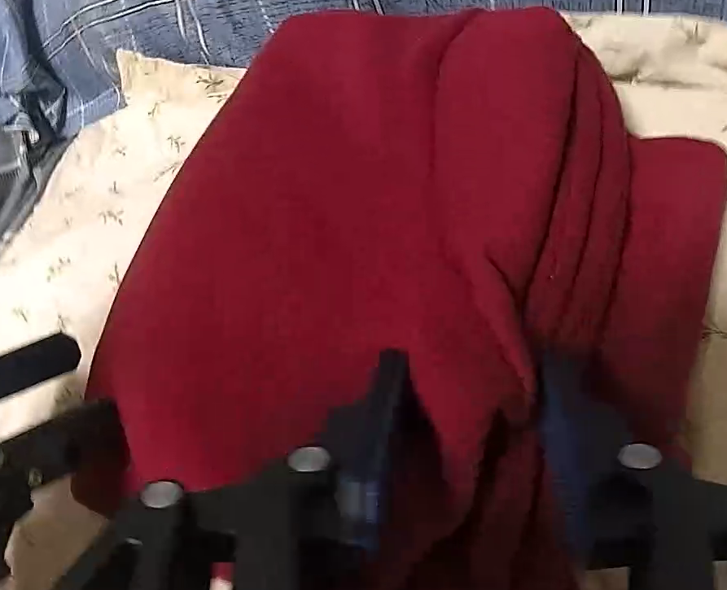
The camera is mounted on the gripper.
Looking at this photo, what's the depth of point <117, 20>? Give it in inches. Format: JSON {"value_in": 13.6}
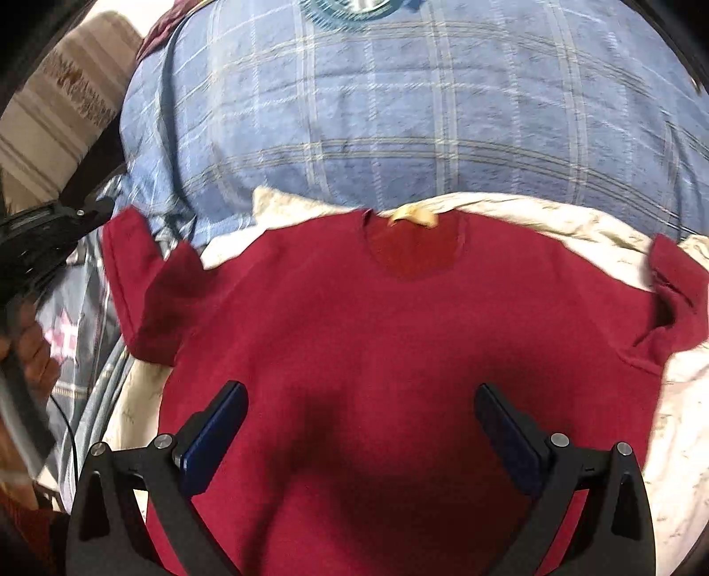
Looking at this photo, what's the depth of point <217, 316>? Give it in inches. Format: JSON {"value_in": 8.1}
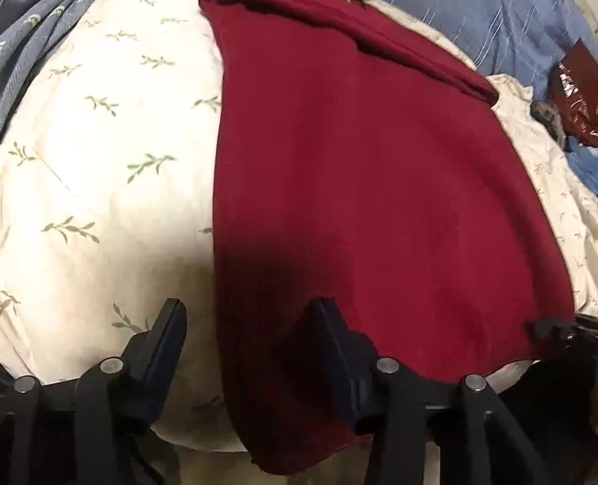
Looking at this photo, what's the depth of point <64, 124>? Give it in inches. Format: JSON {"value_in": 4.7}
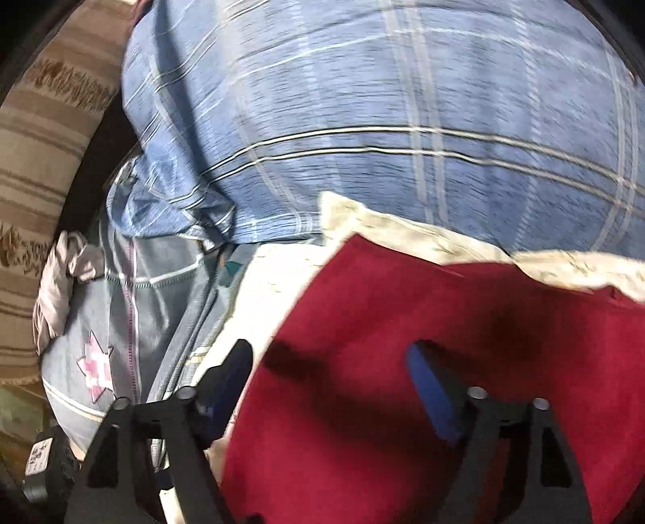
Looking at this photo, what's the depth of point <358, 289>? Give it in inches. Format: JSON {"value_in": 5.0}
